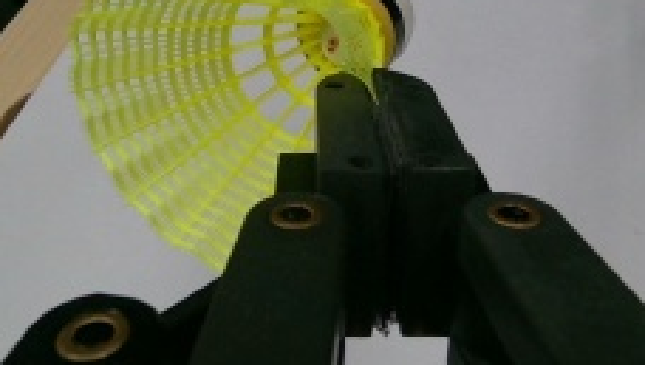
**Question:** If I drew a straight line from the yellow shuttlecock at (213, 74) to the surface at (329, 270), how long would it be, in millimeters? A rough figure will do.
**Answer:** about 112 mm

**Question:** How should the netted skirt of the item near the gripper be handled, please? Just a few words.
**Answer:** Gently, without crushing it.

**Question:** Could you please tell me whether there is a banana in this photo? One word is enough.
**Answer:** No

**Question:** please estimate depth for the yellow shuttlecock at (213, 74)
Measure in millimeters. A rough figure will do.
**Answer:** about 168 mm

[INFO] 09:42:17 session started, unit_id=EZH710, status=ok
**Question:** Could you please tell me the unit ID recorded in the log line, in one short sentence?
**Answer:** The unit ID is EZH710.

**Question:** I want the depth gap: how far behind the surface at (117, 315) is the surface at (9, 190), in millimeters? A rough figure will do.
**Answer:** about 290 mm

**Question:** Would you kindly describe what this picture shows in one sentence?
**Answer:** A dark gripper with brass-coloured rings at its joints is next to a bright yellow shuttlecock, above a pale surface.

**Question:** Which one is closer to the lens, the surface at (224, 171) or the surface at (479, 349), in this image?
**Answer:** the surface at (479, 349)

